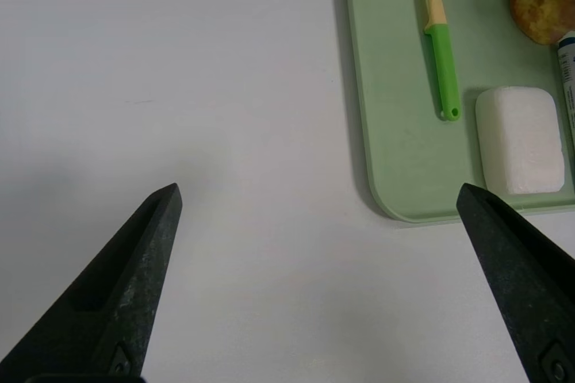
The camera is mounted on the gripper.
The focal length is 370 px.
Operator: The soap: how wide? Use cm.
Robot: Best guess: 6.3 cm.
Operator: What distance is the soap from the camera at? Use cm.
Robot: I'd estimate 28.5 cm.
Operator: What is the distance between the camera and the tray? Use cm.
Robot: 28.9 cm or so.
